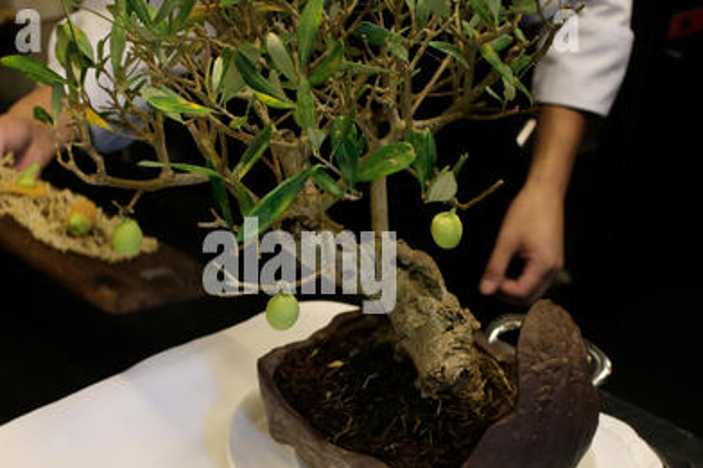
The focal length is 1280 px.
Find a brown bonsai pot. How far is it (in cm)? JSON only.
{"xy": [495, 452], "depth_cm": 96.0}
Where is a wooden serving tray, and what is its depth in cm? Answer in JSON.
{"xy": [85, 271], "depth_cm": 142.2}
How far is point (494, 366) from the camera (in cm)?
108.3
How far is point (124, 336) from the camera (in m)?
1.357
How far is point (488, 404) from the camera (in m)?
1.049
